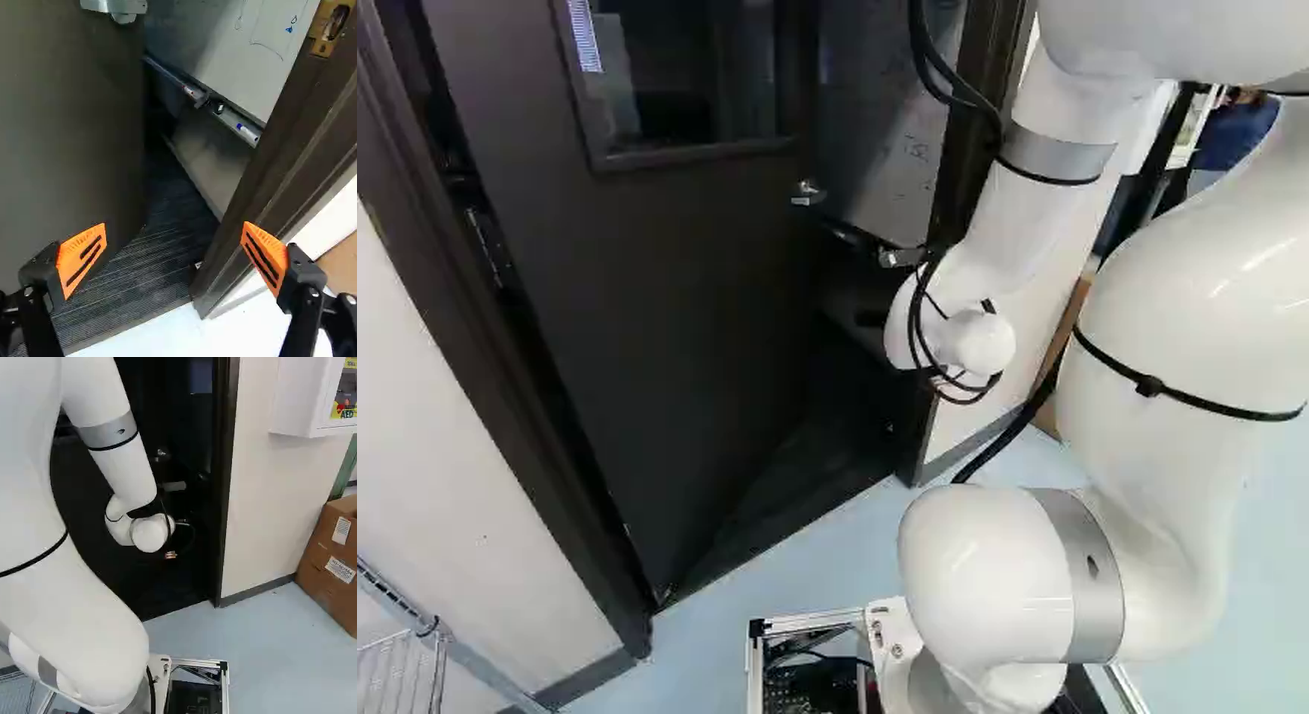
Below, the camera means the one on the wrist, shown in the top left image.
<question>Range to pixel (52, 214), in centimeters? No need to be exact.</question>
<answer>approximately 55 centimeters</answer>
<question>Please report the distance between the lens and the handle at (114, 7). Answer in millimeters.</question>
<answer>approximately 376 millimeters</answer>
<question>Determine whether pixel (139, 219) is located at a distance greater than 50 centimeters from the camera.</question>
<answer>yes</answer>
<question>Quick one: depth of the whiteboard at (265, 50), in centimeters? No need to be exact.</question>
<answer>approximately 65 centimeters</answer>
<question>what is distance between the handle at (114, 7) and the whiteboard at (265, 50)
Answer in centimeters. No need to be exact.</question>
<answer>approximately 52 centimeters</answer>
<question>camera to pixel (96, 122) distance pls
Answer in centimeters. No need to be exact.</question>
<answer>approximately 54 centimeters</answer>
